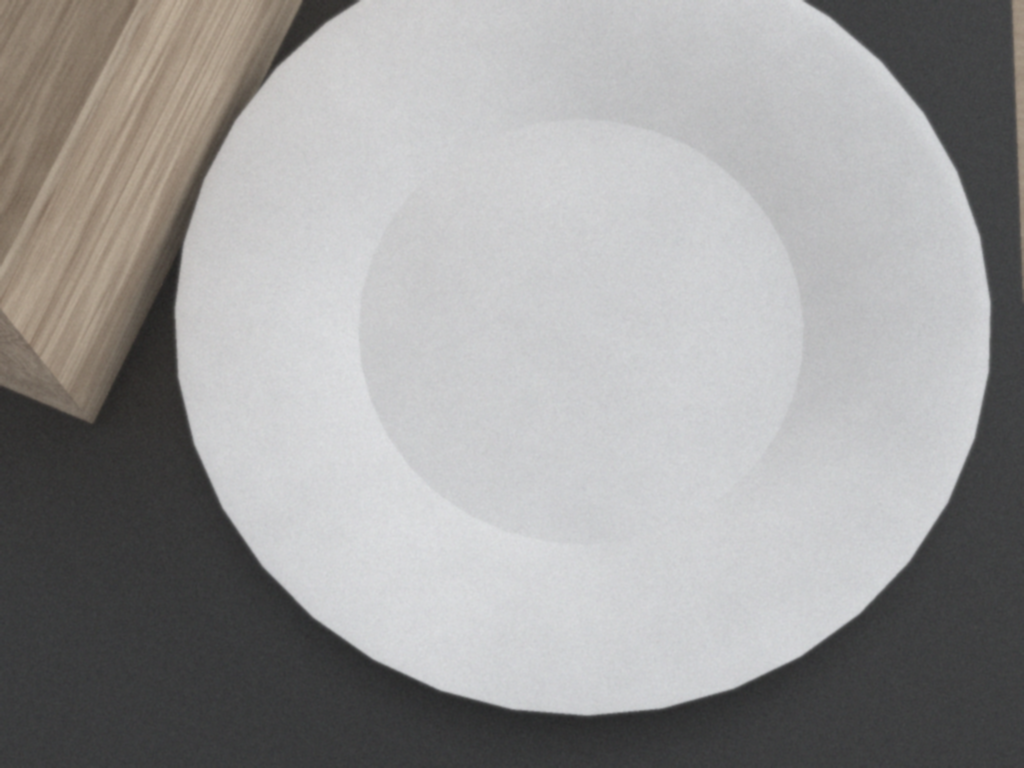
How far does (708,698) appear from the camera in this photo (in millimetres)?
417

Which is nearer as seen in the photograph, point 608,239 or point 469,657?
point 469,657

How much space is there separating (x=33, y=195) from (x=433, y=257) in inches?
3.35

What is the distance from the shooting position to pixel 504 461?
427 mm

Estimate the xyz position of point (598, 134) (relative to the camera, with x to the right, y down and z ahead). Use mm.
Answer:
(18, -52, 446)

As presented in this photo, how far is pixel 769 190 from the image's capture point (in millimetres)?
440

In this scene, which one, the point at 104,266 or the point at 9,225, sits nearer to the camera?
the point at 104,266

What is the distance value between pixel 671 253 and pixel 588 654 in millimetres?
87

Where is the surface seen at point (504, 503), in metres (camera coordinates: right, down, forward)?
(-0.001, 0.024, 0.424)

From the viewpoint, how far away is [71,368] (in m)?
0.408

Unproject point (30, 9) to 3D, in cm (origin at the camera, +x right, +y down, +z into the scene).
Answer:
(-10.3, -8.0, 45.7)

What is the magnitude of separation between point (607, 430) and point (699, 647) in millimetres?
50

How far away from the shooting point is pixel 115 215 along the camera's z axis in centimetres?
39.8

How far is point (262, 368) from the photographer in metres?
0.424

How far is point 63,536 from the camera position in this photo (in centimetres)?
42.8

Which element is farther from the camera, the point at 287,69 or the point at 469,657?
the point at 287,69

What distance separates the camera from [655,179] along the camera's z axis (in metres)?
0.443

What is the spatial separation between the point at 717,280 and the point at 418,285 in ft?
0.201

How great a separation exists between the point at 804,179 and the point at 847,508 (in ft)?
0.231

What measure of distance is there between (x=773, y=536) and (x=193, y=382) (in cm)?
11.8

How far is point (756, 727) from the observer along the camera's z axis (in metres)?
0.416
